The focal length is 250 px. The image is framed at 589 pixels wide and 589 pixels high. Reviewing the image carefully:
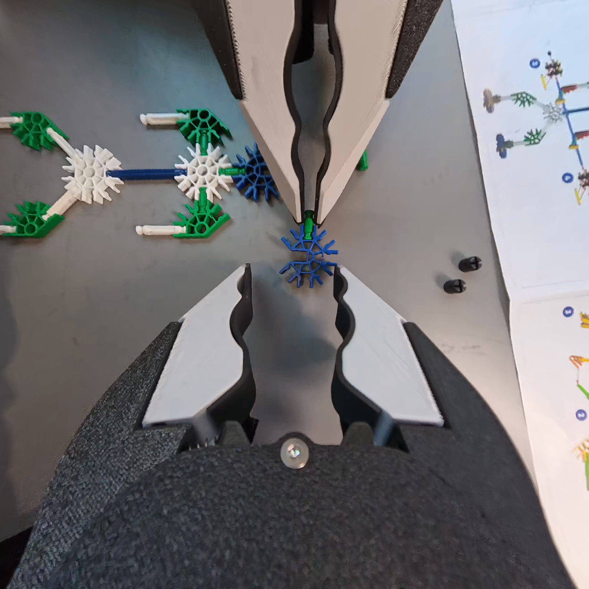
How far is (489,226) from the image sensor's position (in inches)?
6.22

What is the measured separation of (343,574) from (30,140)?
268 millimetres

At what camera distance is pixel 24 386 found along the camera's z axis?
16.4cm

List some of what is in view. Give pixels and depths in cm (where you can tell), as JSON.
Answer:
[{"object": "loose green rod", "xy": [361, 161]}, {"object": "blue connector", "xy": [307, 255], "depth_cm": 15.0}, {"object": "instruction sheet", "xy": [541, 223], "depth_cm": 15.6}]

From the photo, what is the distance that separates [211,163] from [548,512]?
0.983ft

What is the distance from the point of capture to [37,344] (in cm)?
16.5

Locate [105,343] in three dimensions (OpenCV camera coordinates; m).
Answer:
(-0.125, 0.033, 0.164)

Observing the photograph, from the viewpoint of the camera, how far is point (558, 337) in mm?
153

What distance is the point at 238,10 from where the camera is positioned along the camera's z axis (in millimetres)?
88

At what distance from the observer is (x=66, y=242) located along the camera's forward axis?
6.63 inches

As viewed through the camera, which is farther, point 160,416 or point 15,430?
point 15,430

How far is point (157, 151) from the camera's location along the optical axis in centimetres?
16.9

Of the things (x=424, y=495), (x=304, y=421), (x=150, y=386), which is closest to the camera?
(x=424, y=495)

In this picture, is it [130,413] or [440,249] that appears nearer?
[130,413]

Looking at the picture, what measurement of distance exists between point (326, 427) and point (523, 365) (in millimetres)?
128

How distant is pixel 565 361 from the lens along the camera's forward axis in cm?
15.2

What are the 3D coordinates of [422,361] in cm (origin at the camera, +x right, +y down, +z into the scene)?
(4.0, 2.1, 7.8)

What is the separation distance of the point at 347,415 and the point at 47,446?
207 millimetres
